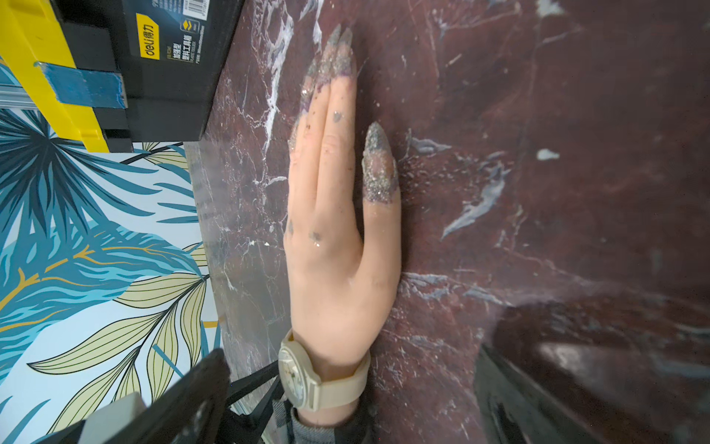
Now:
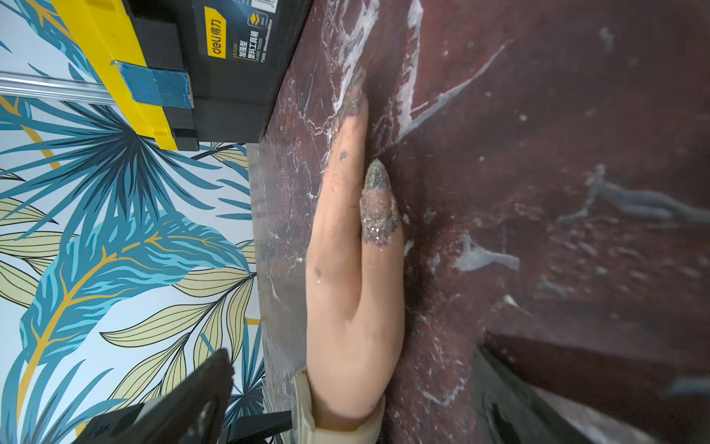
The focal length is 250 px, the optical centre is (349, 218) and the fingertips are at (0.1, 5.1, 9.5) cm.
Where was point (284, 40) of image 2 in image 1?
[217, 43]
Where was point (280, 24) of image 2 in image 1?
[212, 30]
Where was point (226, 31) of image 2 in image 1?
[159, 35]
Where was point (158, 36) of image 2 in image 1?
[89, 40]
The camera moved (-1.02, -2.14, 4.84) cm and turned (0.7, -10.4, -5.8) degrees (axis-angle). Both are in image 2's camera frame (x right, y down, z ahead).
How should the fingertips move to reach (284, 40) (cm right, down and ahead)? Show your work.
Match in image 1: (217, 43)
Lens distortion: small, but non-square pixels can throw off triangulation
Depth by eye ≈ 24.1 cm
Right of the camera ≈ -6.3 cm
Down from the camera ≈ -16.0 cm
Offset = (right, down, depth) − fingertips = (-6.3, -16.0, 24.1) − (0.1, 5.1, 9.5) = (-6.4, -21.1, 14.6) cm
Between the fingers? no
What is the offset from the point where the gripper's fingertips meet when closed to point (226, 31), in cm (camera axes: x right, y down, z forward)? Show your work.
Match in image 1: (159, 35)
Lens distortion: small, but non-square pixels can throw off triangulation
Depth by eye ≈ 22.2 cm
Right of the camera ≈ -10.9 cm
Down from the camera ≈ -15.5 cm
Offset = (right, down, depth) − fingertips = (-10.9, -15.5, 22.2) − (0.1, 5.1, 9.5) = (-11.0, -20.6, 12.7) cm
Between the fingers? no
